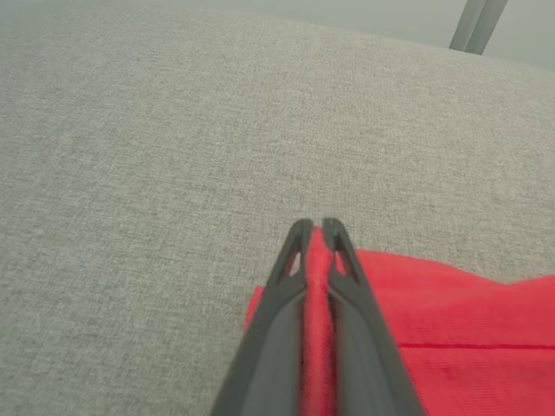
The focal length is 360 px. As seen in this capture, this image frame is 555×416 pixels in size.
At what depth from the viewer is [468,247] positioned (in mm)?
156

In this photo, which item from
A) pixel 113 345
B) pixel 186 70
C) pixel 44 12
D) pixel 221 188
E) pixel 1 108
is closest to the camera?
pixel 113 345

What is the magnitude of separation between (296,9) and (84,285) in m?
0.616

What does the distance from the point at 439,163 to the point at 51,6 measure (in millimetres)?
339

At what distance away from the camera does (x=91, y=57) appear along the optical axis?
0.807 ft

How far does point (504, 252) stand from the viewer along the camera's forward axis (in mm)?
155

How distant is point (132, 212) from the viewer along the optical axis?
0.157m

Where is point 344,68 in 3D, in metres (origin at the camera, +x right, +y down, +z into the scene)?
(0.050, -0.103, 0.263)

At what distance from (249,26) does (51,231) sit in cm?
23.7

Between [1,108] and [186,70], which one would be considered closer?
[1,108]

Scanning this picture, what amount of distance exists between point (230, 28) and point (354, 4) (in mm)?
398

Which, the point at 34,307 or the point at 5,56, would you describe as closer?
the point at 34,307

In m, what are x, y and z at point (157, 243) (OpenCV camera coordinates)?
(-0.047, 0.014, 0.147)

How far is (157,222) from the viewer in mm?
154

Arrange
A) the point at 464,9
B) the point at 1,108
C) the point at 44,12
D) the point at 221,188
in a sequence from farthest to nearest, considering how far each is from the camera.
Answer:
1. the point at 464,9
2. the point at 44,12
3. the point at 1,108
4. the point at 221,188

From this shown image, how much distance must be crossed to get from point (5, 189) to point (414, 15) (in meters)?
0.657

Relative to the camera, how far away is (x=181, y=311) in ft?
0.428

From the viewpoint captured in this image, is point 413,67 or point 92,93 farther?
point 413,67

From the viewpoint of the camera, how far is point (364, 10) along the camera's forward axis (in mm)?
605

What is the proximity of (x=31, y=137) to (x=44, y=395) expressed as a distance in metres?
0.129

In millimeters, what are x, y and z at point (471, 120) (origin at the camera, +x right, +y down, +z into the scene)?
(128, -58, 226)

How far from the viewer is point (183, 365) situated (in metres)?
0.119

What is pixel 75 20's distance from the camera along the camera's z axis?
0.291m
